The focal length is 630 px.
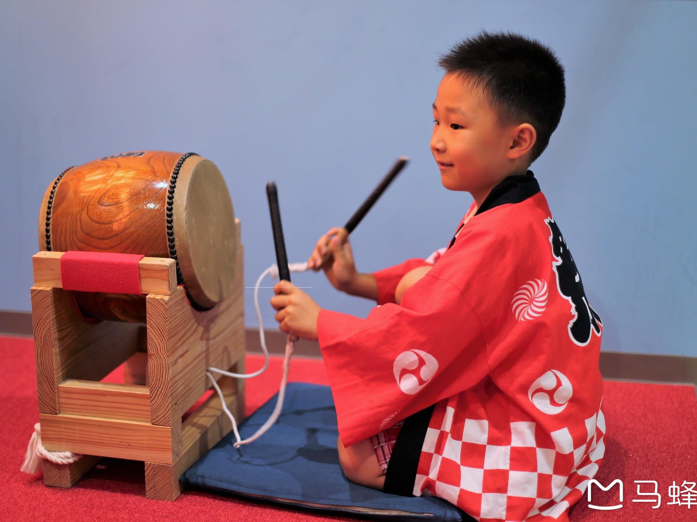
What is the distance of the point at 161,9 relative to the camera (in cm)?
179

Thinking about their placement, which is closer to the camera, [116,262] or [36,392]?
[116,262]

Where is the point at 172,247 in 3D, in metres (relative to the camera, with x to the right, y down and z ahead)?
(-0.31, -0.02, 1.12)

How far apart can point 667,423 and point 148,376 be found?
1.17m

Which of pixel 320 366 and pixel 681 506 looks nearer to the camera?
pixel 681 506

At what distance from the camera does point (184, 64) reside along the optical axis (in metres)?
1.81

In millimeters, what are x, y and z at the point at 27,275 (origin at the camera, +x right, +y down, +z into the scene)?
(-1031, 48, 2005)

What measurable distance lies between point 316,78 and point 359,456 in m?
1.08

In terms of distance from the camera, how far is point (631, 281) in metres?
1.70

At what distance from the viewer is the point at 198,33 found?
1783 millimetres

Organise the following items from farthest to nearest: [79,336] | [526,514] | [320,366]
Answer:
[320,366] → [79,336] → [526,514]

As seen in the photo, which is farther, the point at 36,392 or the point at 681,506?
the point at 36,392

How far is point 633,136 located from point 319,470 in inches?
45.8

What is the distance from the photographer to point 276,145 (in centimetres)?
182

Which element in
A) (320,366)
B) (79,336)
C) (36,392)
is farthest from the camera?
(320,366)

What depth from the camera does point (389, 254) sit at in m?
1.82

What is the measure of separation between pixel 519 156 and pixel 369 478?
62 centimetres

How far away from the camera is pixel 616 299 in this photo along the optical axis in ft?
5.63

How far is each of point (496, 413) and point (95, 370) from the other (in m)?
0.82

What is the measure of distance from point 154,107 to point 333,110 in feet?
1.77

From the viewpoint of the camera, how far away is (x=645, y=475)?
1.25 metres

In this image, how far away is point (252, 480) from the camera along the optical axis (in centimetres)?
116

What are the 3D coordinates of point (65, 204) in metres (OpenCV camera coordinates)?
(-0.52, -0.10, 1.15)
